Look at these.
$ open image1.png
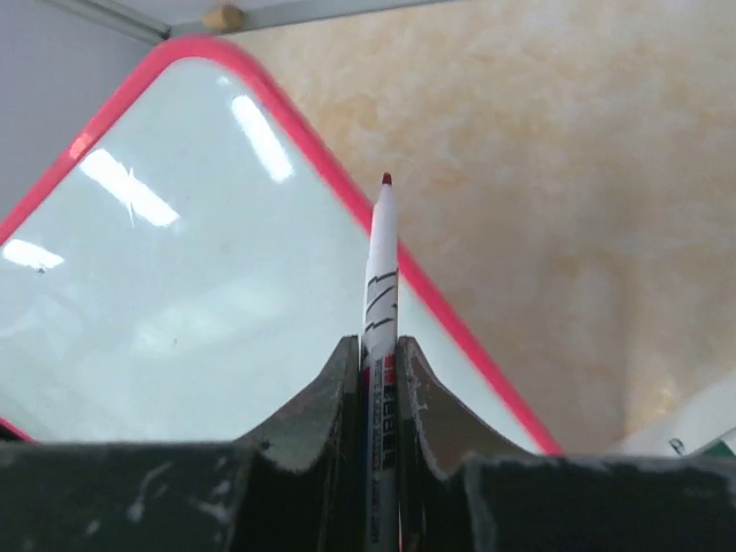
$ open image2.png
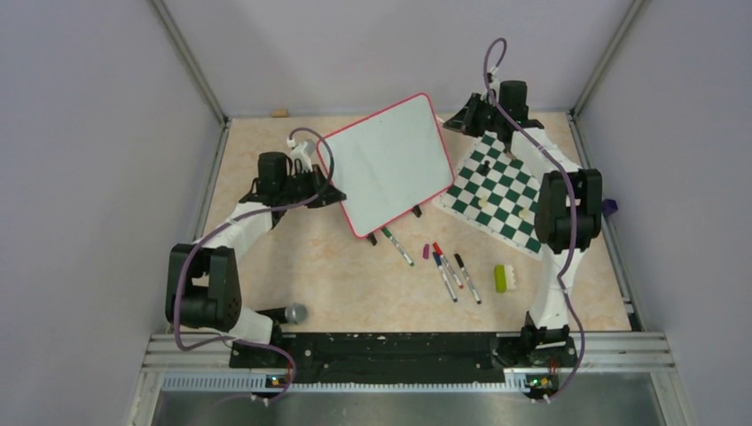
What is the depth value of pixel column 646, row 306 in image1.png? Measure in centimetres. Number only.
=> 23.8
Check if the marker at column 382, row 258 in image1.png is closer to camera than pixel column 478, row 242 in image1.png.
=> yes
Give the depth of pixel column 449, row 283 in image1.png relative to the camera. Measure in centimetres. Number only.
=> 32.6
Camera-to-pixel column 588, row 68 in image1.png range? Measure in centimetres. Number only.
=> 27.1
